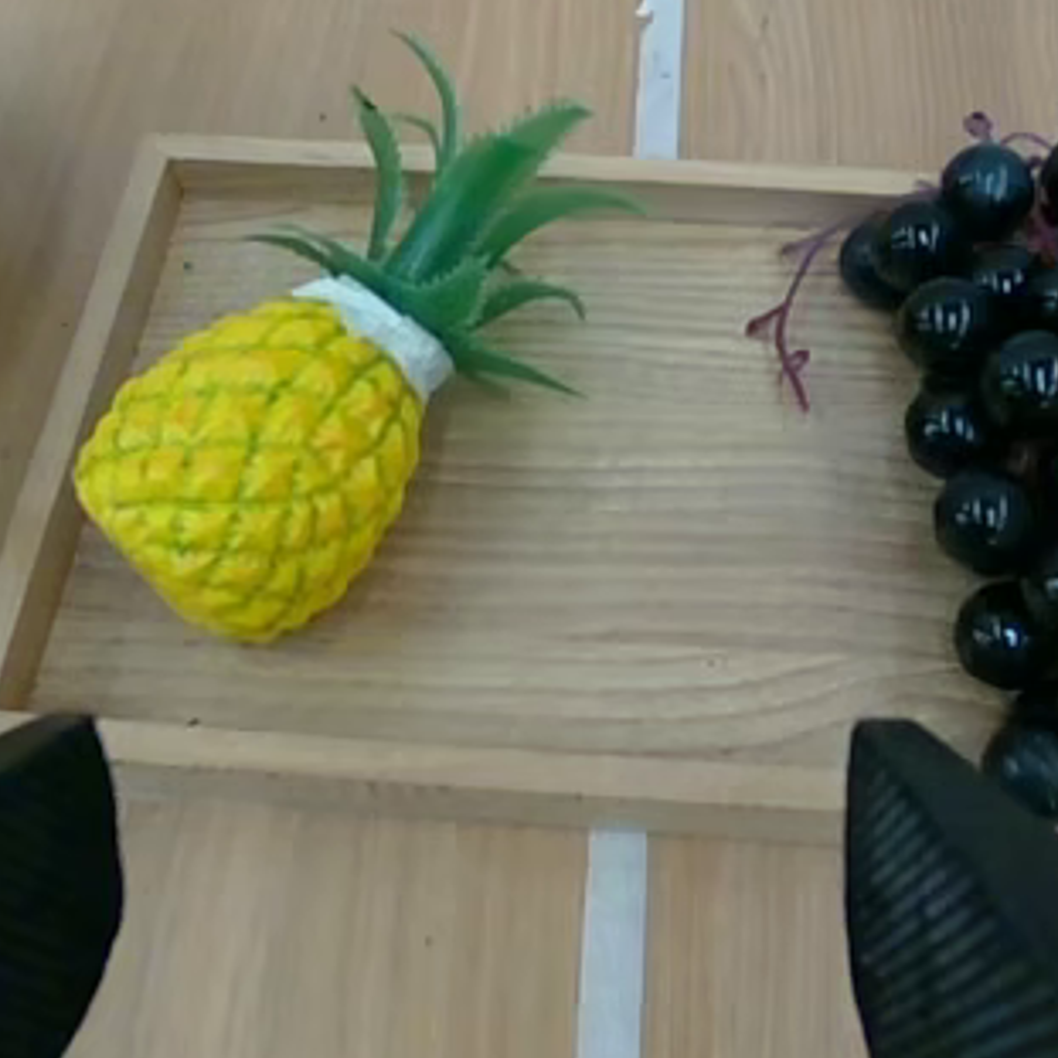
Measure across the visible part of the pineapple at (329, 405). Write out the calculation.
Real size: about 12.5 cm
Opposite edges: (170, 607), (570, 103)
Size in the image = sqrt((570 - 170)^2 + (607 - 103)^2) = 643 px
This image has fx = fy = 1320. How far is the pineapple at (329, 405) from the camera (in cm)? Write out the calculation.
Depth = focal length * real size / size in the image = 1320 * 12.5 / 643 = 25.7 cm
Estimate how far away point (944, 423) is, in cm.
26.9
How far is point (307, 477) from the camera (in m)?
0.25
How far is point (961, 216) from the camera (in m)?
0.30
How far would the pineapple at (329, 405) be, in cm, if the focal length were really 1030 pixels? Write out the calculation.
Depth = focal length * real size / size in the image = 1030 * 12.5 / 643 = 20.0 cm
